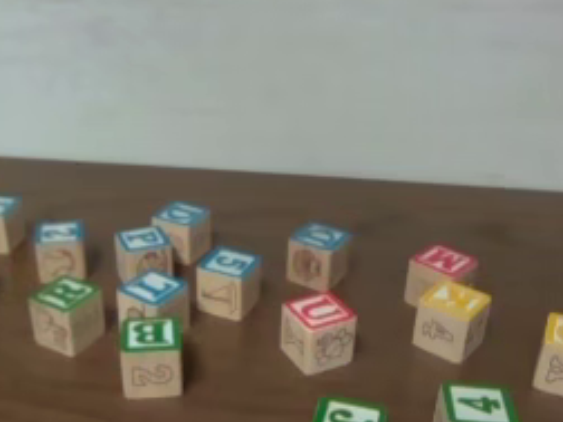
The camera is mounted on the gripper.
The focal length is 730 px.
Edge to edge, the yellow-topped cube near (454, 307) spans 4 centimeters.
